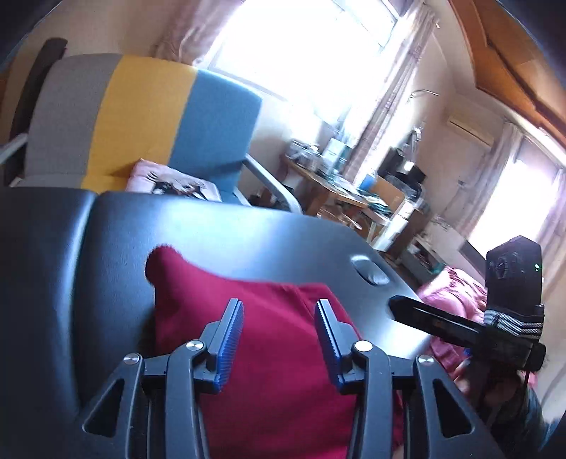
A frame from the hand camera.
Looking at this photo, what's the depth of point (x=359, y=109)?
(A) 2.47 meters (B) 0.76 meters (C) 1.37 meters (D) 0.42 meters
C
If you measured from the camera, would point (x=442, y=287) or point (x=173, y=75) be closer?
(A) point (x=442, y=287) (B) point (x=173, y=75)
B
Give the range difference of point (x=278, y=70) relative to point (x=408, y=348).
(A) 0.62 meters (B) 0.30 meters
A
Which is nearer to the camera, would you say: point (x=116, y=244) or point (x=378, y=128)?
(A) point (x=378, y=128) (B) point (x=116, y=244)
B
